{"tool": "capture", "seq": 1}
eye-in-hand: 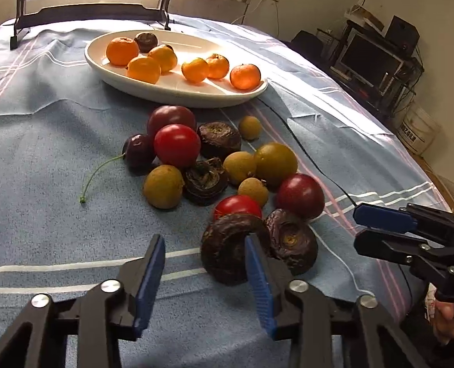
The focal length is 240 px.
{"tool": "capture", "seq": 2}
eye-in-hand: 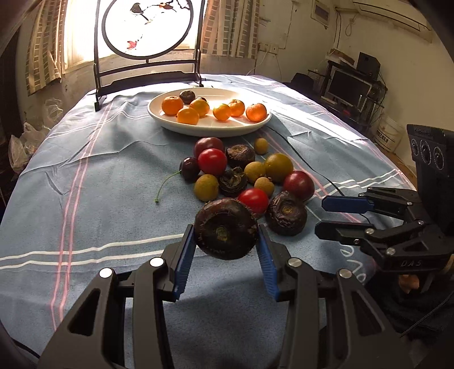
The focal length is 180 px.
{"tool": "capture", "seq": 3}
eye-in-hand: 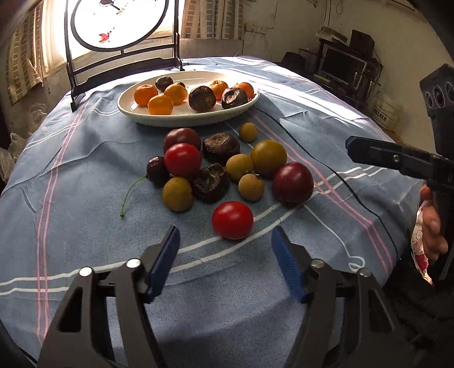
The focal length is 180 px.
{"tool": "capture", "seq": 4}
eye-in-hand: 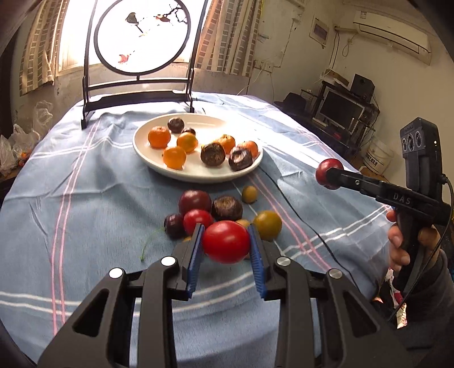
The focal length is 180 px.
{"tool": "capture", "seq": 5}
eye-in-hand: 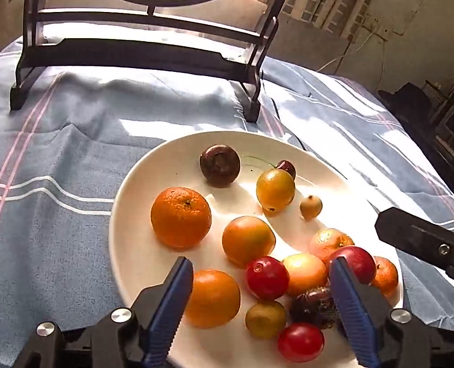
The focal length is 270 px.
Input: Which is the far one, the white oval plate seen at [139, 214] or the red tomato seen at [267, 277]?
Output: Looks like the white oval plate.
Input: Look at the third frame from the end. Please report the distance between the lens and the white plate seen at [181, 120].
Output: 20.0 cm.
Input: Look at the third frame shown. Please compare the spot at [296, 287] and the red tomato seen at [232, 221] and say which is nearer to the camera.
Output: The spot at [296, 287] is closest.
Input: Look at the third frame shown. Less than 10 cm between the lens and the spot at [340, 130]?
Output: Nope
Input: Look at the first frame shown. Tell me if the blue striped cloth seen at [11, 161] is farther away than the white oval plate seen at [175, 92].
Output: Nope
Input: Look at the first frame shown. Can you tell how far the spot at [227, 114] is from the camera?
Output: That's 27.8 cm.
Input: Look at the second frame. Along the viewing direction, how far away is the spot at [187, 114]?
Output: I'd estimate 27.2 cm.
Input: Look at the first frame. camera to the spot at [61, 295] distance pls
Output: 9.5 cm, roughly.
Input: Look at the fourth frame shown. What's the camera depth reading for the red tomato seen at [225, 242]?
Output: The depth is 9.8 cm.
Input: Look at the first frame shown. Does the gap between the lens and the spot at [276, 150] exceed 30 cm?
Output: Nope
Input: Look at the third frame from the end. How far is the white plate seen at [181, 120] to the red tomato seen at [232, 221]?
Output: 14.4 cm or so.
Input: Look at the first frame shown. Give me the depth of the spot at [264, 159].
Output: Looks like 19.2 cm.
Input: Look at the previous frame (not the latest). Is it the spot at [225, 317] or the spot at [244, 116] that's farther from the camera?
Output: The spot at [244, 116].
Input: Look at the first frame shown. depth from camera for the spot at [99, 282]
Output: Roughly 11.0 cm from the viewpoint.
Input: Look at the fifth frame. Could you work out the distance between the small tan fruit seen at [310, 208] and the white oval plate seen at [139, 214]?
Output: They're about 15.9 cm apart.
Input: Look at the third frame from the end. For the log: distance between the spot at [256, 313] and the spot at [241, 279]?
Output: Looks like 3.2 cm.
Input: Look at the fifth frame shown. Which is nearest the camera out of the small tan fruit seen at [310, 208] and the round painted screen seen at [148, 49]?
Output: Going with the small tan fruit.
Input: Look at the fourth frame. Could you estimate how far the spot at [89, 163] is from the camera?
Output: Estimated at 24.8 cm.
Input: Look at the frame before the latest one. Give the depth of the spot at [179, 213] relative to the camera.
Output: 22.3 cm, roughly.
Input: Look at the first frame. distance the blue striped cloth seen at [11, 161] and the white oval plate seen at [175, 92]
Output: Approximately 16.0 cm.
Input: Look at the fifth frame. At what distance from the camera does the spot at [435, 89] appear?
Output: It's roughly 110.5 cm from the lens.
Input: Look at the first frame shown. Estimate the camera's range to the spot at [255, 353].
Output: It's about 9.4 cm away.
